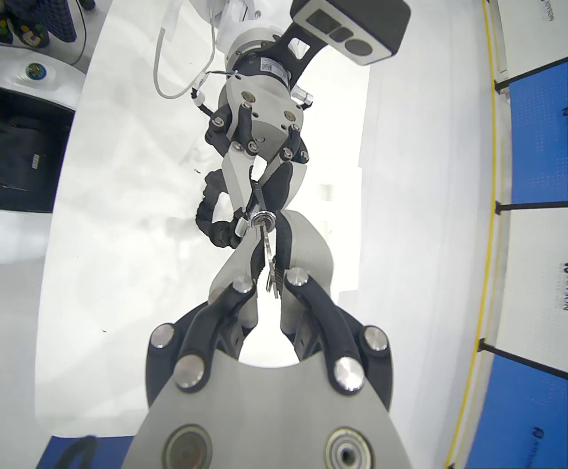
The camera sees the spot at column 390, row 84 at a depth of 138.4 cm.
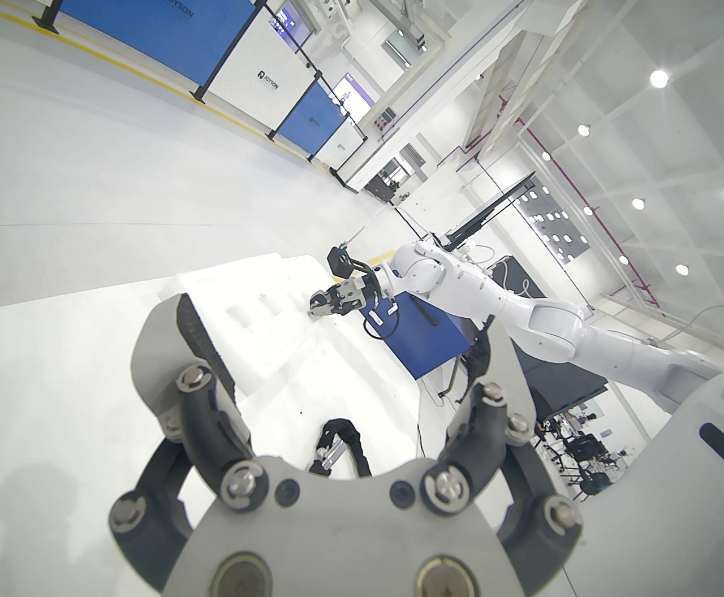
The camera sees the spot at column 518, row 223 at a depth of 674.7 cm.
